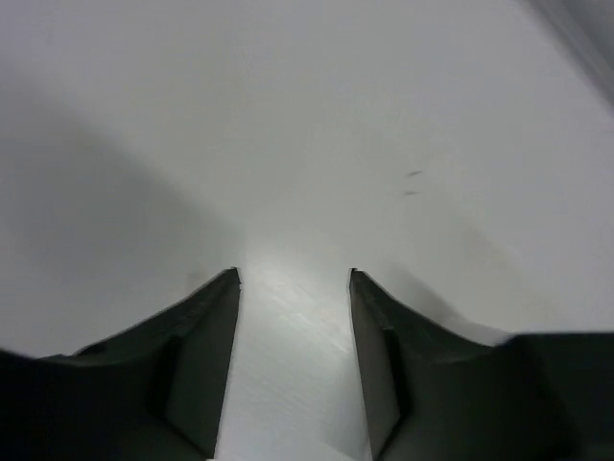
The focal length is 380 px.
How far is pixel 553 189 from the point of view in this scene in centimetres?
40.7

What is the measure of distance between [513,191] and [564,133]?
0.106 m

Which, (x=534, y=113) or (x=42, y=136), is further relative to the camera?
(x=534, y=113)

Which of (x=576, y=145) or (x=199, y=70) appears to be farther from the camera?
(x=576, y=145)

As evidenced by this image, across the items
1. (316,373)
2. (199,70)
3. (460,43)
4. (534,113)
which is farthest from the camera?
(534,113)

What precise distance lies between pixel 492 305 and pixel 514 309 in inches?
1.17

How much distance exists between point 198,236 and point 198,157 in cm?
6.0

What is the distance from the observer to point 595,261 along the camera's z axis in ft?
1.392

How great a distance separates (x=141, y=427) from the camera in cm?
6.5

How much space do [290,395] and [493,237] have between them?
0.248 m

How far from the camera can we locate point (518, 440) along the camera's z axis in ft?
0.115

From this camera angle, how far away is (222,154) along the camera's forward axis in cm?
29.0

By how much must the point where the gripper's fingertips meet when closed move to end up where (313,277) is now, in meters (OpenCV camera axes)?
(0.009, 0.019, 0.161)

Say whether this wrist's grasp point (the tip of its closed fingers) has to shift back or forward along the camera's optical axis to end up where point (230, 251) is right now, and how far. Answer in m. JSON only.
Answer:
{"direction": "forward", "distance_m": 0.140}

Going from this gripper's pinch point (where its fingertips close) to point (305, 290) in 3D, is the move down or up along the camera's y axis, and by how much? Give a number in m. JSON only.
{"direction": "down", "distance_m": 0.030}

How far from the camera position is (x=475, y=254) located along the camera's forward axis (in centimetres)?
36.7

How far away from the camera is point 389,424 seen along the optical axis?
0.244 ft

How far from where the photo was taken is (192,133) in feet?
0.929

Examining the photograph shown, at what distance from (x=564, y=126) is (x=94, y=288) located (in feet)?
1.605

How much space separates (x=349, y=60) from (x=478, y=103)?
144 millimetres

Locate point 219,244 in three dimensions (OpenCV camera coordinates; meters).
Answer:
(-0.070, 0.010, 0.287)

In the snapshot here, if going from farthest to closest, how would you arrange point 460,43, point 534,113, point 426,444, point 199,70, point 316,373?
point 534,113 > point 460,43 > point 316,373 > point 199,70 > point 426,444

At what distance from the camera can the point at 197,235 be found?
11.08 inches

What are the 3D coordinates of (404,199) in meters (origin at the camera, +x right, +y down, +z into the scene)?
(0.085, -0.029, 0.343)

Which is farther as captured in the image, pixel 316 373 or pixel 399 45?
pixel 399 45

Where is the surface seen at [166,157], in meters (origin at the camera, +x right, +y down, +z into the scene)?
(-0.106, -0.054, 0.276)

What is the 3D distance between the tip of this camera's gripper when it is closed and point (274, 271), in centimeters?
15.3
